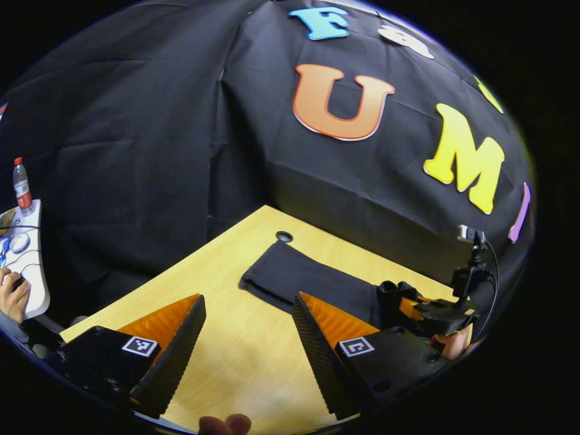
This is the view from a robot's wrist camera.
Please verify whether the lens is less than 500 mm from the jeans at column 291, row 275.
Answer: Yes.
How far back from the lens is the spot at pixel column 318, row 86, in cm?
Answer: 49
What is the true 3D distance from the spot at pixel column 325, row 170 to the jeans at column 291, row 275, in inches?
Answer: 15
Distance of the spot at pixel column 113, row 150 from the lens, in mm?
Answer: 371
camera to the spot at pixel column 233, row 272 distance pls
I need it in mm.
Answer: 384
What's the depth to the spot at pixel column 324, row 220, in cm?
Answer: 68
